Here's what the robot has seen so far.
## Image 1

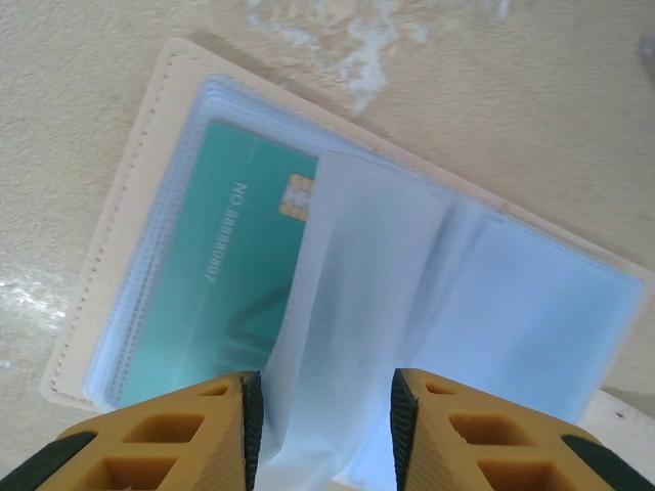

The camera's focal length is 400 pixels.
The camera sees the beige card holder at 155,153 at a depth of 10.9 centimetres.
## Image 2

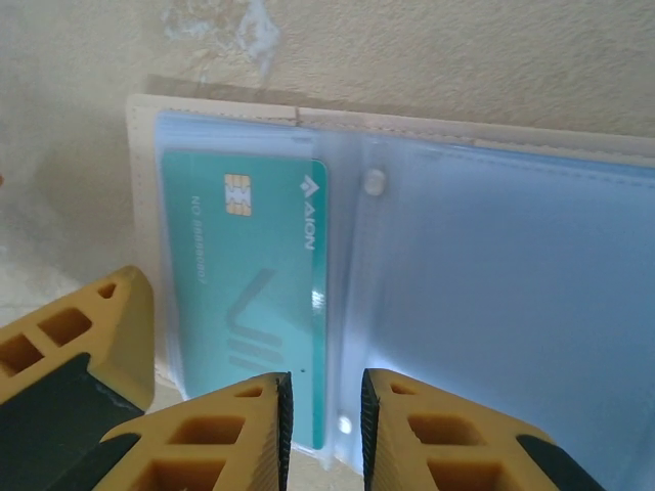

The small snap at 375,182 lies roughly 5.0 centimetres from the fingertips.
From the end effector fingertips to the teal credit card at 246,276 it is 4.0 centimetres.
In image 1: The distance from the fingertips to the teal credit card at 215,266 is 4.5 centimetres.
